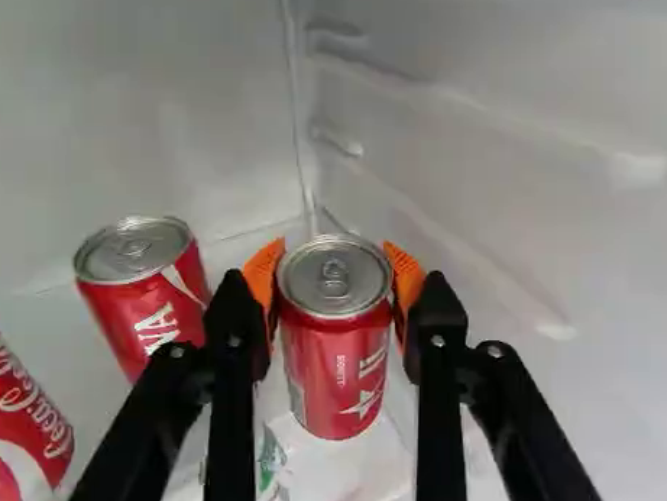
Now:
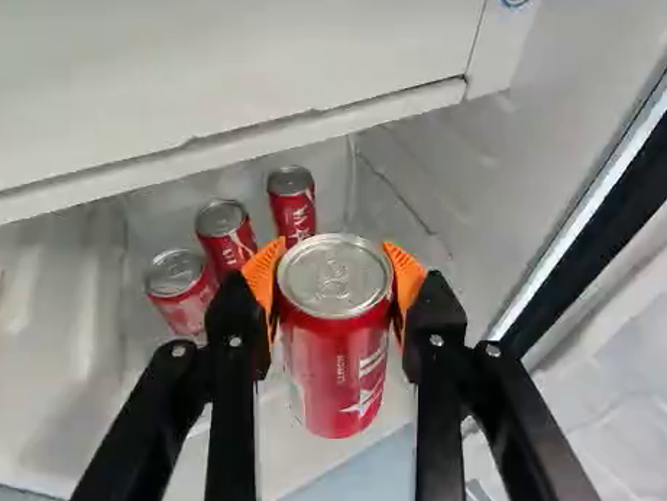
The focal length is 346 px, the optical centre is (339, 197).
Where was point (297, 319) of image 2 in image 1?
moved
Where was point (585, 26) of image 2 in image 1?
out of view
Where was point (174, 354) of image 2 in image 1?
on the gripper
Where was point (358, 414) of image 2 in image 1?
moved
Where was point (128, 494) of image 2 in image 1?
on the gripper
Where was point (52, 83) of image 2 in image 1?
out of view
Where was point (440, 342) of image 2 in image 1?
on the gripper
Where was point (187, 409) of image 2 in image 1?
on the gripper
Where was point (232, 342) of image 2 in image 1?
on the gripper
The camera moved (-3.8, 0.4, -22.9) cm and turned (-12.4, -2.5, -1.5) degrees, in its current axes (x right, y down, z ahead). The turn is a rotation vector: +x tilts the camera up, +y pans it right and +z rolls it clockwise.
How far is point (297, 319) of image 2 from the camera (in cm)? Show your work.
In image 1: it moved, so can't triangulate
Depth: about 14.6 cm
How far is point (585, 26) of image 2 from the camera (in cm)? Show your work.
In image 1: out of view, so can't triangulate
Depth: about 22.5 cm
